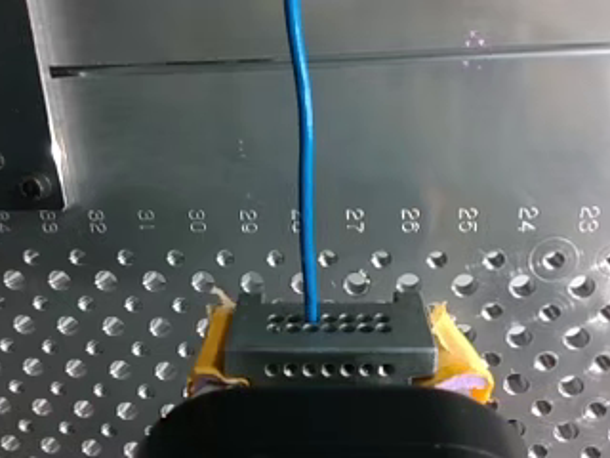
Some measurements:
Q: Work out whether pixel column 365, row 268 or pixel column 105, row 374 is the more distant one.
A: pixel column 105, row 374
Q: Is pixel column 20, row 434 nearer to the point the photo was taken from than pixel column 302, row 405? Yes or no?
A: no
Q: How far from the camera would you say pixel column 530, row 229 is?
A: ~20.0 cm
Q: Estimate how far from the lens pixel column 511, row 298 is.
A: ~20.8 cm
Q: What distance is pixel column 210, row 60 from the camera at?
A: ~20.1 cm
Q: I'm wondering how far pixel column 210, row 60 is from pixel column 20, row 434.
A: ~19.0 cm
